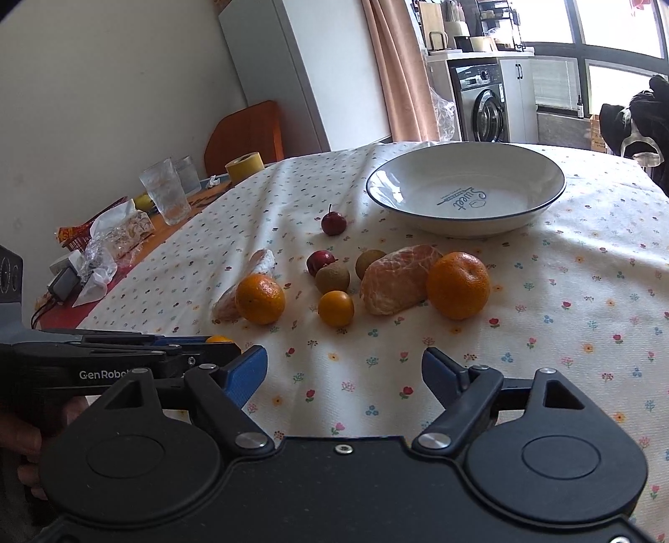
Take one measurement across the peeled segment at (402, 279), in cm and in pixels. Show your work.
True size ≈ 4.0 cm
Edges: (391, 253), (413, 305)
Size in the image = √((413 - 391)² + (305 - 253)²) = 56 px
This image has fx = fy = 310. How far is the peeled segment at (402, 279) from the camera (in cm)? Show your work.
Depth = focal length × true size / size in the image = 310 × 4.0 / 56 = 22.1 cm
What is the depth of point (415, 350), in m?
0.182
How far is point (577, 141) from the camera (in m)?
1.864
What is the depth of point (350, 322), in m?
0.217
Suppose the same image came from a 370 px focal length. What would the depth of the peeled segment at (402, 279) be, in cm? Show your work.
Depth = focal length × true size / size in the image = 370 × 4.0 / 56 = 26.4 cm
